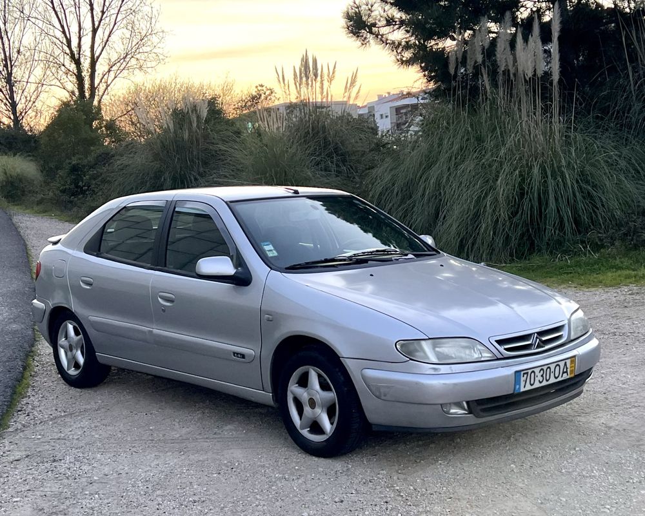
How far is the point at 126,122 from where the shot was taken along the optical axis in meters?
25.1

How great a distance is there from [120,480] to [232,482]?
2.02 ft

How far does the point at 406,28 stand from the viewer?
13555 millimetres

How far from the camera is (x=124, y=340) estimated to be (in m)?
5.54

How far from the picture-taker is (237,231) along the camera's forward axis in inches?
195

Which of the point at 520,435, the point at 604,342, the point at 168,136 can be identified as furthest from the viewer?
the point at 168,136

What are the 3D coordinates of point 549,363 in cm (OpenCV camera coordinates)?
(121, 56, 415)

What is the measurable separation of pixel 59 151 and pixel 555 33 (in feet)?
73.2

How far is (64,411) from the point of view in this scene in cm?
552

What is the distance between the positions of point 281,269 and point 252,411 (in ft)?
3.82

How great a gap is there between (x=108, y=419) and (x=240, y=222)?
1.63m

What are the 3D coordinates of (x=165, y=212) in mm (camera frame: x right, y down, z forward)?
(-1115, -323, 5539)

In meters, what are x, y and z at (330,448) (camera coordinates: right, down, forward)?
(0.04, 1.03, 4.23)

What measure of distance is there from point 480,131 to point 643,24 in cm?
357

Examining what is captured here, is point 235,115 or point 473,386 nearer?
point 473,386

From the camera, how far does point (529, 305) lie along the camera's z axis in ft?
14.4

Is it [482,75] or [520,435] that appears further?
[482,75]

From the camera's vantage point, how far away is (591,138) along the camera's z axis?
1116 centimetres

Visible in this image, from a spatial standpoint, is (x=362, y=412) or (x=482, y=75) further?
(x=482, y=75)

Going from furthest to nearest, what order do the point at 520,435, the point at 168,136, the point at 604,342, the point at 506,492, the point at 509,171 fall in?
the point at 168,136 → the point at 509,171 → the point at 604,342 → the point at 520,435 → the point at 506,492

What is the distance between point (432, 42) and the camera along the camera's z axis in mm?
13367

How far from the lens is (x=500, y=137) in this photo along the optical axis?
11.1m

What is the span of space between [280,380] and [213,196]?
1.50 meters
